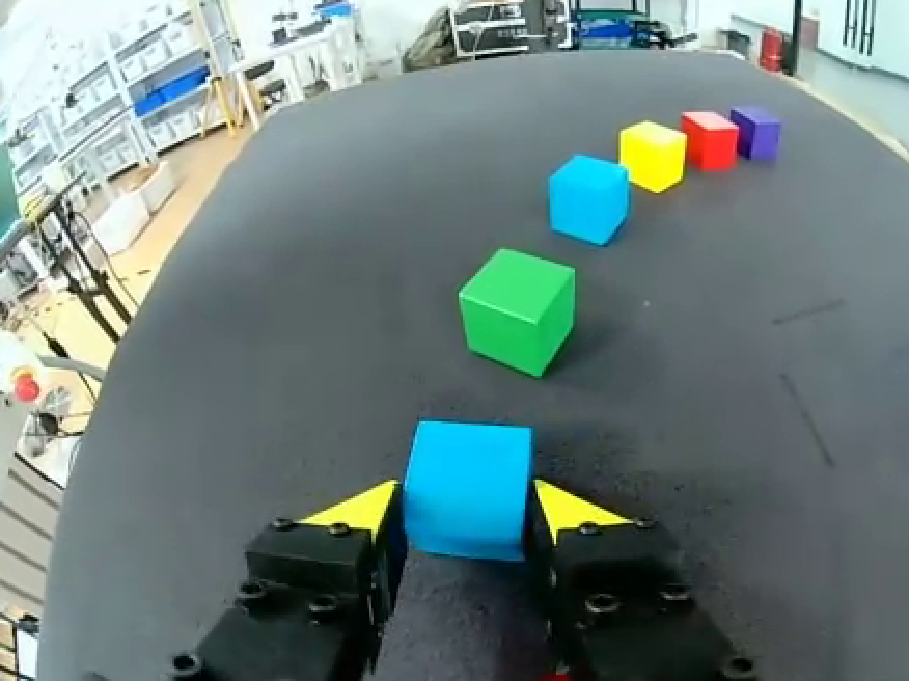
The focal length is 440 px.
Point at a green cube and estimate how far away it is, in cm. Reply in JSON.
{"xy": [519, 312], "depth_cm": 13.8}
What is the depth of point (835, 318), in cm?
15.2
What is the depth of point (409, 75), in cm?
47.6
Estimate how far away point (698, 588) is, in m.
0.097
